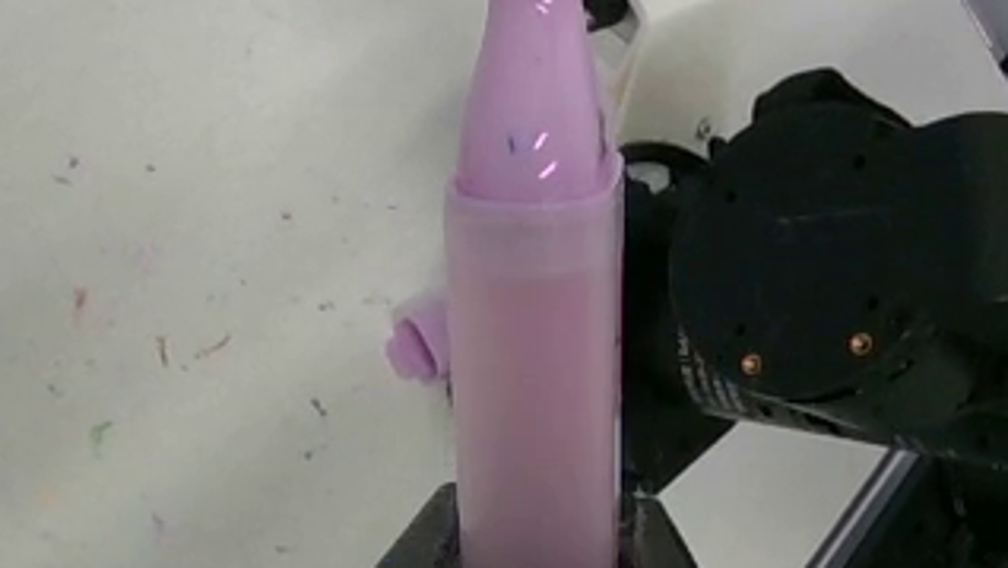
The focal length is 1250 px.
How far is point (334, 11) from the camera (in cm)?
43.0
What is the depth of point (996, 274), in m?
0.208
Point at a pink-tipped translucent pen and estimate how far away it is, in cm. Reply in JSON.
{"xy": [537, 195], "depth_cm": 9.6}
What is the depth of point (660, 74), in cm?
32.0
